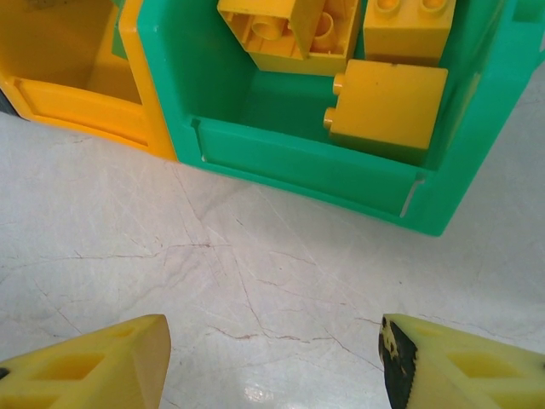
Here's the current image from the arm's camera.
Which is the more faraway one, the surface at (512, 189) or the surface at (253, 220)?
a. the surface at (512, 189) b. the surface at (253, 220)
b.
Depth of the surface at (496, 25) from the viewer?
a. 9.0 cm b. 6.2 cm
a.
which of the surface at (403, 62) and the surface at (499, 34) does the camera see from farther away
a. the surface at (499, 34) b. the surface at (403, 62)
b.
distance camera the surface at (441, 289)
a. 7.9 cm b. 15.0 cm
b.
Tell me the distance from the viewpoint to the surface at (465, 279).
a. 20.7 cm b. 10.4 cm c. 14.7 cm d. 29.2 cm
c.
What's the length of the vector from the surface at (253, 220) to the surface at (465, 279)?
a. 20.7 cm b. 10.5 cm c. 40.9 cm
b.
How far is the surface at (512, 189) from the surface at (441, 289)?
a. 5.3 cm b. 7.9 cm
a.
